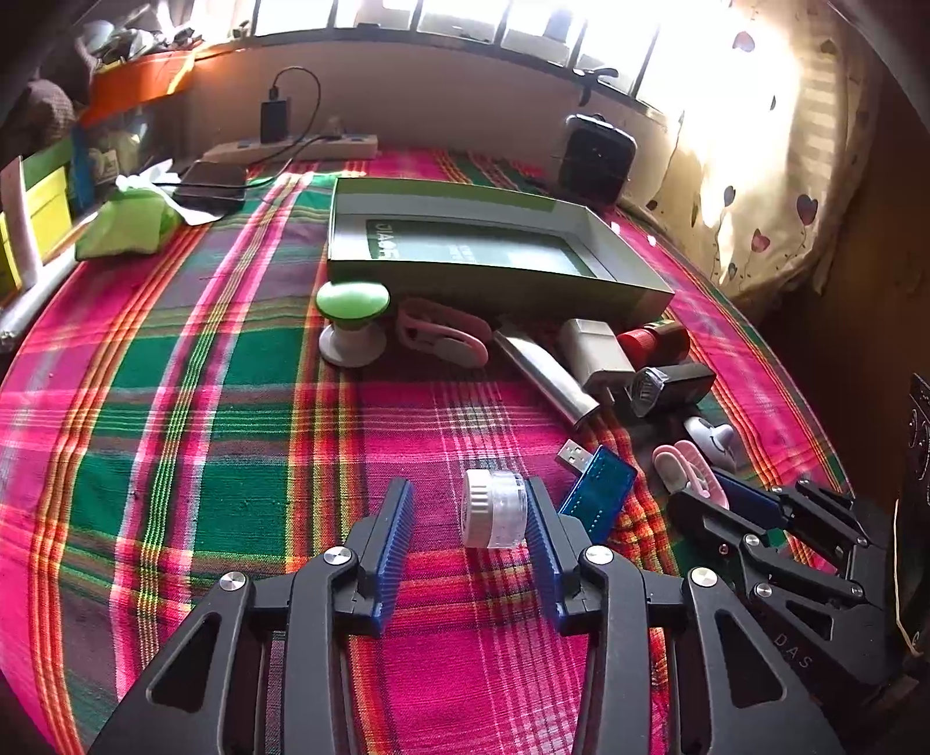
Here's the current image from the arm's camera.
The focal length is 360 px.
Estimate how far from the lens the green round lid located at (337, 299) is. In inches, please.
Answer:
5.7 inches.
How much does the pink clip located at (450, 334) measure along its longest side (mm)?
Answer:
45 millimetres.
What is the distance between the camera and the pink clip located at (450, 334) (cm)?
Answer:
16.7 centimetres.
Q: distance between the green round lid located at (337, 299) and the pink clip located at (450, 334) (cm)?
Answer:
5.5 centimetres.
